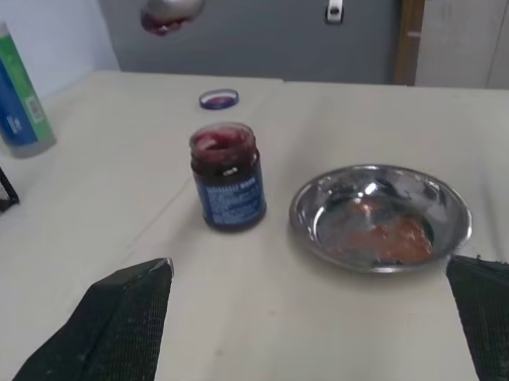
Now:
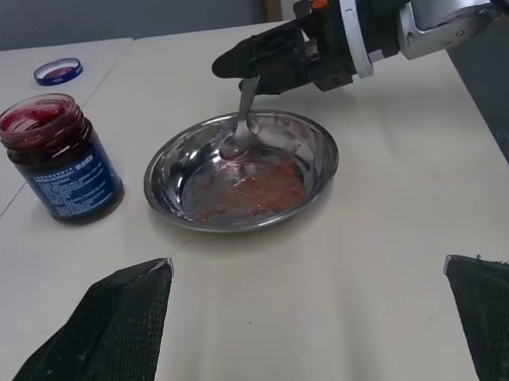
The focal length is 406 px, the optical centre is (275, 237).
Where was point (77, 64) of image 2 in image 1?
[235, 95]
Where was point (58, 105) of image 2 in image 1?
[236, 133]
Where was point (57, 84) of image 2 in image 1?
[216, 109]
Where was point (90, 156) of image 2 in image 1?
[253, 178]
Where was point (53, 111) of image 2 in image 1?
[230, 136]
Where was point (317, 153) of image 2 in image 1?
[451, 216]
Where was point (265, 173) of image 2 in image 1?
[395, 224]
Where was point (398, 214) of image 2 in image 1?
out of view
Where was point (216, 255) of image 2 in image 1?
[342, 287]
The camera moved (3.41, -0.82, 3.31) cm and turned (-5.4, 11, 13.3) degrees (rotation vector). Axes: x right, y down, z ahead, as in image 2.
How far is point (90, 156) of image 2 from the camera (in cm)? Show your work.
In image 1: (253, 178)
Lens distortion: small
Without the rotation = (253, 178) rotated by (5.4, -11, -13.3) degrees = (154, 152)
Parallax in x = 154 - 90 = 64 px
Pixels from centre = 154 - 275 = -121 px
Depth = (focal length × move right - pixels from centre × move ahead) / parallax = (406 × 3.41 - (-121) × 3.31) / 64 = (1384.46 - (-400.51)) / 64 = 1784.97 / 64 = 27.9 cm
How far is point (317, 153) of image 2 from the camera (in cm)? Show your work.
In image 1: (451, 216)
Lens distortion: small
Without the rotation = (451, 216) rotated by (5.4, -11, -13.3) degrees = (354, 150)
Parallax in x = 354 - 317 = 37 px
Pixels from centre = 354 - 275 = 79 px
Depth = (focal length × move right - pixels from centre × move ahead) / parallax = (406 × 3.41 - 79 × 3.31) / 37 = (1384.46 - 261.49) / 37 = 1122.97 / 37 = 30.4 cm
